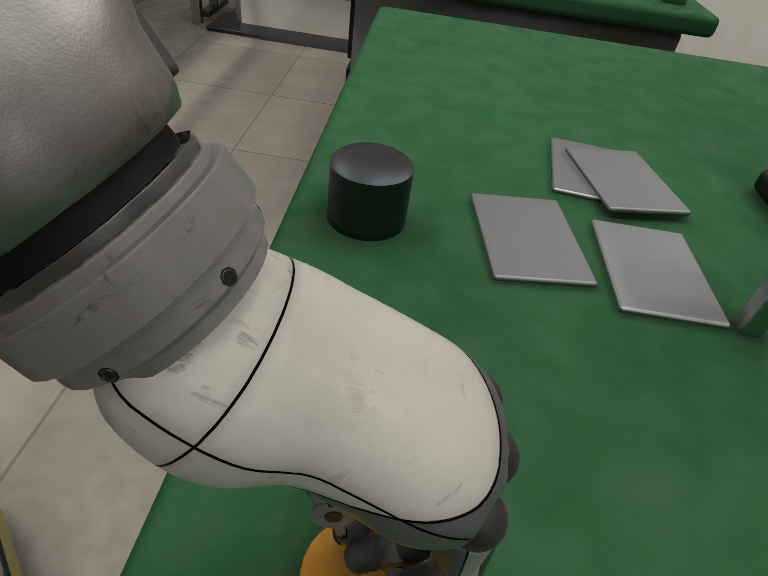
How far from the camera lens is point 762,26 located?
3.69m

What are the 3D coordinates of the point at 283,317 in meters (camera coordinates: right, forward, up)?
(-0.024, 0.129, -0.007)

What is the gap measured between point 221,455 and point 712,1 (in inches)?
180.95

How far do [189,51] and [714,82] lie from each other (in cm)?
285.2

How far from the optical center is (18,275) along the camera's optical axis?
9.7 cm

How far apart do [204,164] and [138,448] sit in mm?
63

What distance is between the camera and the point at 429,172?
1.869 feet

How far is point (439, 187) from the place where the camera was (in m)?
0.55

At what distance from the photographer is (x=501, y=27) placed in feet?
3.34

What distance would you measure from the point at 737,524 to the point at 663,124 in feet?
1.96

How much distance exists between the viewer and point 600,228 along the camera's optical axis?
20.25 inches

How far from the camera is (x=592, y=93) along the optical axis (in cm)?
80.7

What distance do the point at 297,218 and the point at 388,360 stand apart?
1.161ft

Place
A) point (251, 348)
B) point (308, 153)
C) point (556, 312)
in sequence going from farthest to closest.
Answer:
1. point (308, 153)
2. point (556, 312)
3. point (251, 348)

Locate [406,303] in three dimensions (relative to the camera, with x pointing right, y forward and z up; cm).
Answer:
(1.7, 41.3, -1.2)

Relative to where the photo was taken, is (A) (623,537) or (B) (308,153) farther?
(B) (308,153)

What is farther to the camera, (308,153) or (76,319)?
(308,153)

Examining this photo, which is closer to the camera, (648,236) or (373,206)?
(373,206)

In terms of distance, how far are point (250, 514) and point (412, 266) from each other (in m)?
0.23

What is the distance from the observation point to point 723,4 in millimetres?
3631

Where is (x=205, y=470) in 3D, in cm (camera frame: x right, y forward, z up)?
(-3.9, 11.7, -4.0)

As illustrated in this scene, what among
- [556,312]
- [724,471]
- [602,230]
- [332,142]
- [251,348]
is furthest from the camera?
[332,142]

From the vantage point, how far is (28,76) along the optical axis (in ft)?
0.26
